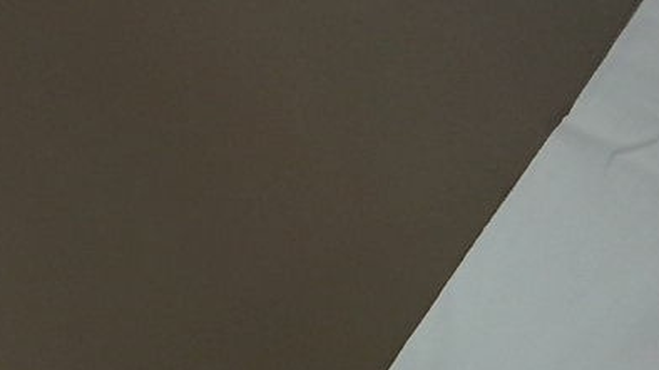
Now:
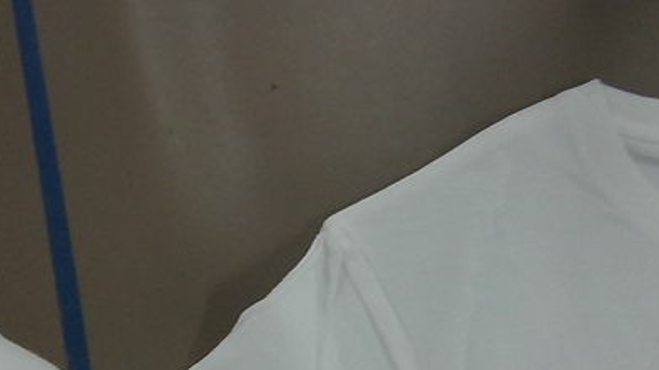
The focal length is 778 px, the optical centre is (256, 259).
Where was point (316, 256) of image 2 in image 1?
out of view
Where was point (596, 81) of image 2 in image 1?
out of view
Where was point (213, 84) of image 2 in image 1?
out of view
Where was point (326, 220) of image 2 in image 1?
out of view
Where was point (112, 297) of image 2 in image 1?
out of view
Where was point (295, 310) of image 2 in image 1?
out of view
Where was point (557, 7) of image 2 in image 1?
out of view
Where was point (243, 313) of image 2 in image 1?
out of view
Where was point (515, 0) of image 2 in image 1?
out of view
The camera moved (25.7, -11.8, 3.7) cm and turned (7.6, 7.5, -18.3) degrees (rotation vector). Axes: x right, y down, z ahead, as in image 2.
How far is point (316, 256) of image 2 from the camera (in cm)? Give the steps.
Same point in image 1: out of view, so can't triangulate
Depth by eye ≈ 38.1 cm
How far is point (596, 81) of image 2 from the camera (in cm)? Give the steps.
Same point in image 1: out of view, so can't triangulate
Depth by eye ≈ 43.4 cm
